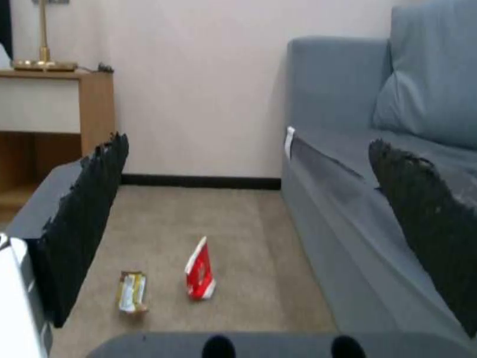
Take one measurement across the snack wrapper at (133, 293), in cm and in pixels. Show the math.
Physical size: about 7.0 cm
Endpoints: (118, 293), (144, 293)
Size in the image = 144 - 118 = 26 px
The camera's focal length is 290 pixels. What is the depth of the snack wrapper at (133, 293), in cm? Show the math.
Distance = focal length * physical size / size in the image = 290 * 7.0 / 26 = 78.1 cm
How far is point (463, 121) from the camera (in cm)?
88.4
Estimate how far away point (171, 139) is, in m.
1.46
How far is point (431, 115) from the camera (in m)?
0.97
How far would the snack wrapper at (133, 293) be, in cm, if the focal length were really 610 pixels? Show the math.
Distance = focal length * physical size / size in the image = 610 * 7.0 / 26 = 164.2 cm
